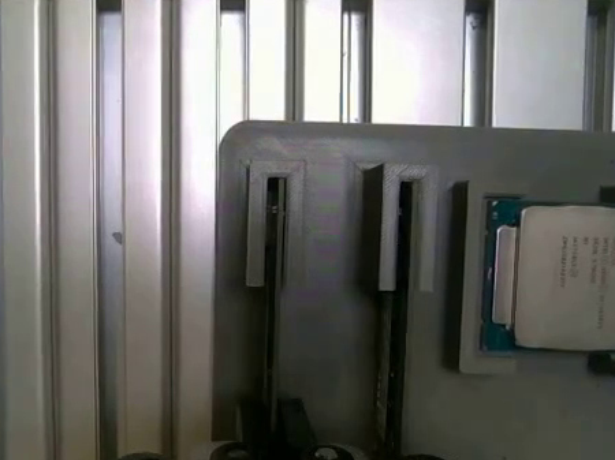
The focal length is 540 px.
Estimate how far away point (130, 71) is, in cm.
17.5
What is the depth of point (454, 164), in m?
0.17
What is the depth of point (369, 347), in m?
0.17
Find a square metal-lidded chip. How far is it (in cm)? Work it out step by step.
Location: (581, 265)
Endpoints: (577, 350), (584, 206)
Size in pixels = sqrt((584 - 577)^2 + (350 - 206)^2) = 144 px
Physical size: about 4.2 cm
Distance = focal length * physical size / size in pixels = 540 * 4.2 / 144 = 15.8 cm
